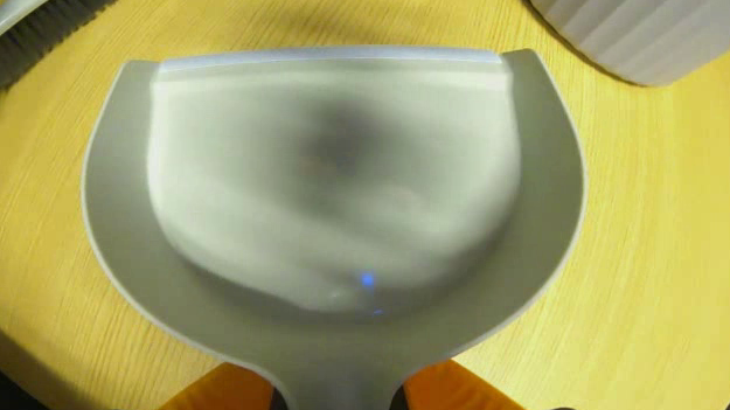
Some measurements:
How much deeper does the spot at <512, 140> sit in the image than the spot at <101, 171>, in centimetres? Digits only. 3.8
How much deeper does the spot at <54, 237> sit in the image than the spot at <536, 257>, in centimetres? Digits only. 3.8
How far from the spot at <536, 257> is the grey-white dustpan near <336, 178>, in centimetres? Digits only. 9.7
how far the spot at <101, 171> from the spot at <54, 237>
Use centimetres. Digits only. 10.2
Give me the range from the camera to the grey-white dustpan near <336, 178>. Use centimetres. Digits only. 17.1
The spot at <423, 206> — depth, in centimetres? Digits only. 17.0
